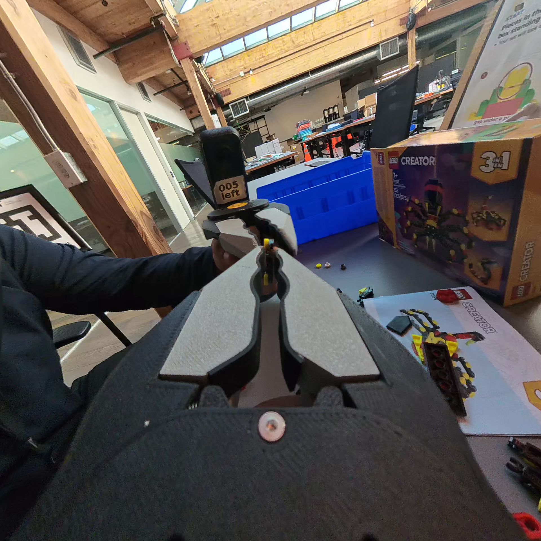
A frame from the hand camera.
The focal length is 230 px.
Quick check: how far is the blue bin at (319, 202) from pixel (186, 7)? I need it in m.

It's about 7.319m.

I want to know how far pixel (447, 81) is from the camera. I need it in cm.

Approximately 429.4cm.

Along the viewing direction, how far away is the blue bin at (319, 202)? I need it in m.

Estimated at 0.407m.

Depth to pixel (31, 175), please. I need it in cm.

Roughly 252.8cm from the viewpoint.

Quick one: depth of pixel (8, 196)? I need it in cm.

I'd estimate 80.3cm.

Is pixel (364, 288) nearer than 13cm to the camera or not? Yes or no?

no

